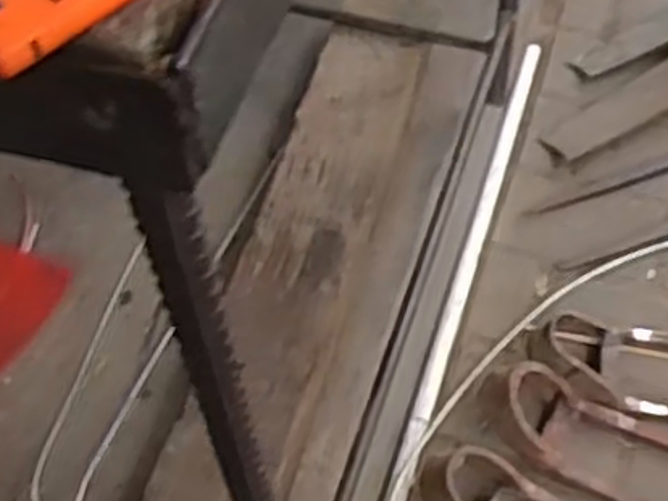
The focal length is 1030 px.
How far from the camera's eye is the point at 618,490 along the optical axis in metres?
1.03

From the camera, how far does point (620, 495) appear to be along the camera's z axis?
1.03 meters

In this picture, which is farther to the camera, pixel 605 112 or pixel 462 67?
pixel 605 112

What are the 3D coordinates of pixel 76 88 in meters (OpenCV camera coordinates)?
(-0.066, -0.042, 0.266)

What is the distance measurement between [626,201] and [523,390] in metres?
0.34

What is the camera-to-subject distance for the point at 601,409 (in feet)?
3.47

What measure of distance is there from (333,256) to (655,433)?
415 mm

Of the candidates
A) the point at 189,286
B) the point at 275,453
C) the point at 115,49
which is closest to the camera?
the point at 115,49

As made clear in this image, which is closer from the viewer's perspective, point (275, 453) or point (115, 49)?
point (115, 49)

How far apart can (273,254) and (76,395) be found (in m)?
0.21

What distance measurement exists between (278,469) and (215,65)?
566mm

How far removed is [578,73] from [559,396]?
0.50m

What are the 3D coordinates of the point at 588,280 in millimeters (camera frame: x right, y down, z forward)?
(288, 34, 1182)

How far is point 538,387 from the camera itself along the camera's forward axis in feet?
3.48

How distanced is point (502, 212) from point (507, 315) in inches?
5.55

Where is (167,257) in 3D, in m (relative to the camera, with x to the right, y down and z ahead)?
(-0.052, 0.002, 0.320)

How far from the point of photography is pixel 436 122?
108.1 cm

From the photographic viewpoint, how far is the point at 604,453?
1.06 metres

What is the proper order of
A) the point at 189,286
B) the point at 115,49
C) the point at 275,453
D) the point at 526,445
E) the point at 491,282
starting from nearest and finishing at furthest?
the point at 115,49
the point at 189,286
the point at 275,453
the point at 526,445
the point at 491,282

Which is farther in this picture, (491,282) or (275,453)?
(491,282)

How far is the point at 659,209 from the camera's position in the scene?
4.121ft

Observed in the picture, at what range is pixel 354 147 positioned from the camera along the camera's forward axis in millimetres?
968

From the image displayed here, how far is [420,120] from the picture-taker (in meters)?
1.07
